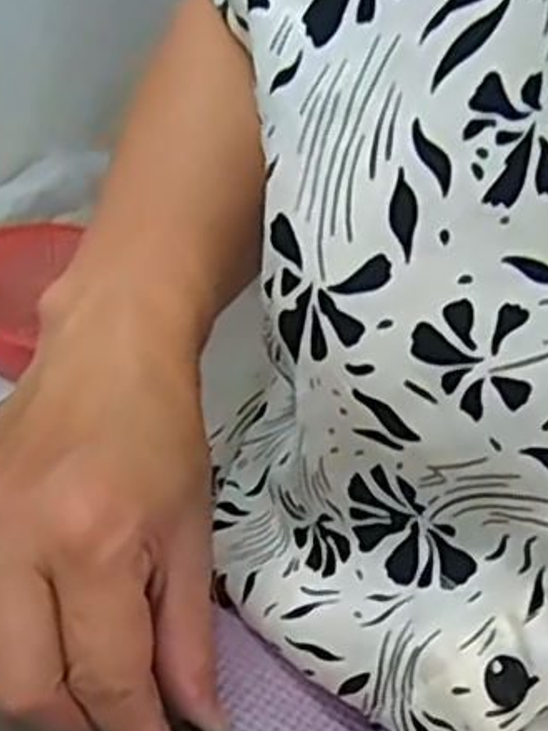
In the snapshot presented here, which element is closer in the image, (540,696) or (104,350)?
(540,696)

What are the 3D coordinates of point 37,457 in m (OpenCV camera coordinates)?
(-0.060, 0.023, 0.243)

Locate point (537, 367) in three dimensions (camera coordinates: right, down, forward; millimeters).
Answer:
(54, 1, 209)

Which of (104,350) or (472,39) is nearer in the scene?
(472,39)

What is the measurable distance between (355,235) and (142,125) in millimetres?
159

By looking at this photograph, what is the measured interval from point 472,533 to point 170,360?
0.100 m

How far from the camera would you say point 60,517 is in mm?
227

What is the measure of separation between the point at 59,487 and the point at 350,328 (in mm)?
80

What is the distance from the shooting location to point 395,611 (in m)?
0.261

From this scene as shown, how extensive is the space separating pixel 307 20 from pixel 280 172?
35 millimetres

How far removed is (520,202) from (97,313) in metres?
0.128

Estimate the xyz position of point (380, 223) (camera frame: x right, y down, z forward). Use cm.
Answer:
(2.4, -3.1, 23.6)

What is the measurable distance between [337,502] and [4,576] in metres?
0.102

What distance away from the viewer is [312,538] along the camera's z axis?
31.2cm

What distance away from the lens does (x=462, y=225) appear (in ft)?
0.734

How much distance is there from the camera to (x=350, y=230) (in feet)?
0.792

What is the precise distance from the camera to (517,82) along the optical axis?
0.217 m

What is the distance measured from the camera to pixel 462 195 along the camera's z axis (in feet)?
0.734

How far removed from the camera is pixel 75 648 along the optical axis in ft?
0.758

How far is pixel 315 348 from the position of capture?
25.3 centimetres

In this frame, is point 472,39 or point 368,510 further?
point 368,510
